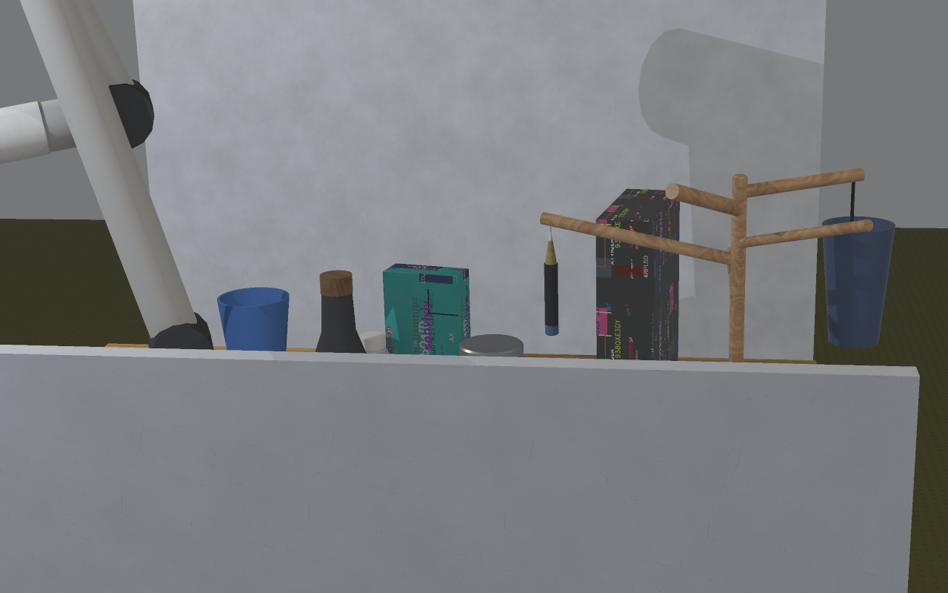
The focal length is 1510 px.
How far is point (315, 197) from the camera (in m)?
2.11
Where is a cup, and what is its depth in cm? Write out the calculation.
Position in the image: (857, 282)
Endpoints: (825, 277), (885, 286)
Apparent span = sqrt((885 - 825)^2 + (286 - 277)^2) = 61 px
Physical span: about 5.5 cm
Distance from the camera = focal length * physical span / apparent span = 1510 * 5.5 / 61 = 136.1 cm
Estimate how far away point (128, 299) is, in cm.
525.6
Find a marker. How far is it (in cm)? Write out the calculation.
Position in the image: (551, 290)
Endpoints: (550, 232), (551, 335)
Apparent span = sqrt((551 - 550)^2 + (335 - 232)^2) = 103 px
Physical span: about 10.0 cm
Distance from the camera = focal length * physical span / apparent span = 1510 * 10.0 / 103 = 146.6 cm
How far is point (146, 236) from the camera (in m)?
1.43
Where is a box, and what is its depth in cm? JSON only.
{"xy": [638, 281], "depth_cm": 164.5}
